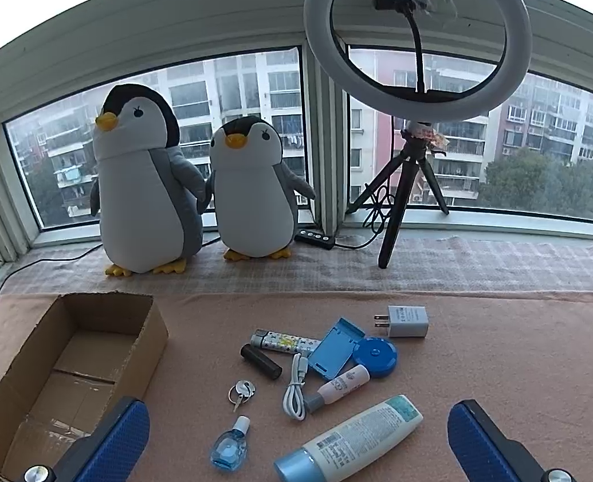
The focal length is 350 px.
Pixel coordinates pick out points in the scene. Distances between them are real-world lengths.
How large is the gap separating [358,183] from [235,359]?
37.8cm

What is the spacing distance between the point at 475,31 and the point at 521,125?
21.7 cm

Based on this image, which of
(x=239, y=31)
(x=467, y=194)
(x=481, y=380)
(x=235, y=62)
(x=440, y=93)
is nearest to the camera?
(x=481, y=380)

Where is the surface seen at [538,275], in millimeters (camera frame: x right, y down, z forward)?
(397, 42, 482)

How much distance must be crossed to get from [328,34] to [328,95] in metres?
0.120

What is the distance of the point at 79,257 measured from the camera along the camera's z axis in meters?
0.615

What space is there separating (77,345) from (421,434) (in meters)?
0.442

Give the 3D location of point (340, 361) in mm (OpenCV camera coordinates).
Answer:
(48, 130, 366)

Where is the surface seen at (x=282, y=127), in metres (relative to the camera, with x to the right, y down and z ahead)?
(-0.023, -0.190, 0.568)

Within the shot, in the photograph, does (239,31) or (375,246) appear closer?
(239,31)

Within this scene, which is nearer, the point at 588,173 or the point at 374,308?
the point at 374,308

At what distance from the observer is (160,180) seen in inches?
19.36

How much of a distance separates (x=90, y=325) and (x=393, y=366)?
399 millimetres

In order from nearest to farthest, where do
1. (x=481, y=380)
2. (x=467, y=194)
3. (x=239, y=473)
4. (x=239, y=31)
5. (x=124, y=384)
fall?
1. (x=239, y=473)
2. (x=124, y=384)
3. (x=481, y=380)
4. (x=239, y=31)
5. (x=467, y=194)

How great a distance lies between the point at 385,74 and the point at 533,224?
40.9cm

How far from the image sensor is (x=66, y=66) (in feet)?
1.457

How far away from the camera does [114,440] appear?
76 mm

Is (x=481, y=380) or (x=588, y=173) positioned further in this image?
(x=588, y=173)

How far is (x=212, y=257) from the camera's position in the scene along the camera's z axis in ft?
1.874

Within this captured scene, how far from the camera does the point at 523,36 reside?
0.913 feet

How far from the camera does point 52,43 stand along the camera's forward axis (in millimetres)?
411

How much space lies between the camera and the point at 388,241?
0.507 meters

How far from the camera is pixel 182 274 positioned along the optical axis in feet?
1.753
